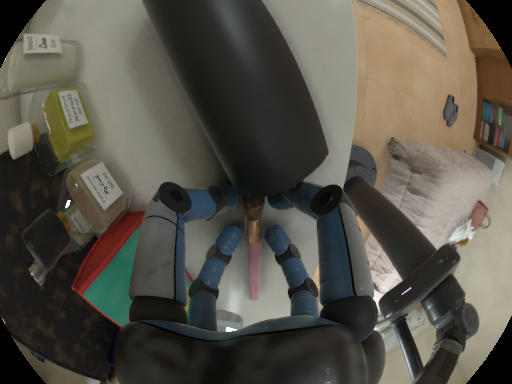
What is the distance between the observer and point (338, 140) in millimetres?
115

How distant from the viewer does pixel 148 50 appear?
0.078 m

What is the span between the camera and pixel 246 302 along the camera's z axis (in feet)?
0.733

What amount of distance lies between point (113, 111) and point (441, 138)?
194.0cm

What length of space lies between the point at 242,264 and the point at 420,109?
4.957ft

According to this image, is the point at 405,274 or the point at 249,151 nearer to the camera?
the point at 249,151

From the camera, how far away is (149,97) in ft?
0.315

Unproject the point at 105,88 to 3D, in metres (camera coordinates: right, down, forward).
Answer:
(-0.128, -0.088, 0.086)

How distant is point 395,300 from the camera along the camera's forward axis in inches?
11.34

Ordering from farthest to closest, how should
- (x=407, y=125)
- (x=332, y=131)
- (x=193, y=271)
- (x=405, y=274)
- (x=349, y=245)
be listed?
(x=407, y=125), (x=405, y=274), (x=193, y=271), (x=332, y=131), (x=349, y=245)

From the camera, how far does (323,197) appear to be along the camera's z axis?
0.074 metres

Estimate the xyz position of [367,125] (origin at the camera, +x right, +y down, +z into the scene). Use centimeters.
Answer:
(67.8, -40.4, 83.4)

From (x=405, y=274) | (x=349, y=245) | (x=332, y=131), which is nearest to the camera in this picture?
(x=349, y=245)

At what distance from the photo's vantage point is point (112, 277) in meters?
0.084

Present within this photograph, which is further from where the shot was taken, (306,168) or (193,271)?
(193,271)

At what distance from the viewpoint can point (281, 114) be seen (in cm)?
7.0

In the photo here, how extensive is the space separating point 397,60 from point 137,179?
1410 mm

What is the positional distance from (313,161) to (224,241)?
9.2cm

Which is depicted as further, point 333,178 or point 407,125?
point 407,125

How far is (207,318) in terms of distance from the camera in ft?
0.269

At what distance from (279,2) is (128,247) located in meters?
0.217

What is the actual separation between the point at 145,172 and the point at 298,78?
133 millimetres

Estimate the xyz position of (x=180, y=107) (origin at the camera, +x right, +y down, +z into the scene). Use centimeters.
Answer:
(-5.3, -5.9, 10.2)
